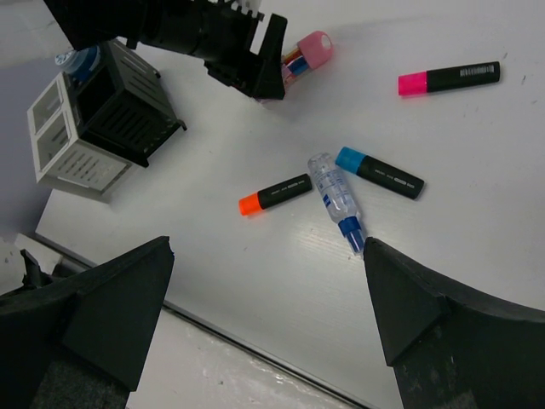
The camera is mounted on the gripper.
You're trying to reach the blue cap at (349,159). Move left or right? Confirmed: right.
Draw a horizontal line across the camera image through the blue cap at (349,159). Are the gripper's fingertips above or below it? In the camera image, the gripper's fingertips are below the blue cap at (349,159).
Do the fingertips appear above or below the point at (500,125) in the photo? The fingertips appear below the point at (500,125) in the photo.
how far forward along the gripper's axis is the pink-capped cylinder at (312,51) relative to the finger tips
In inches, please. Around 14.6 in to go.
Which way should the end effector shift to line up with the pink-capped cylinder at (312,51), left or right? Right for the pink-capped cylinder at (312,51).
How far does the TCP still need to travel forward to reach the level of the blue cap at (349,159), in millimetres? 216 mm.
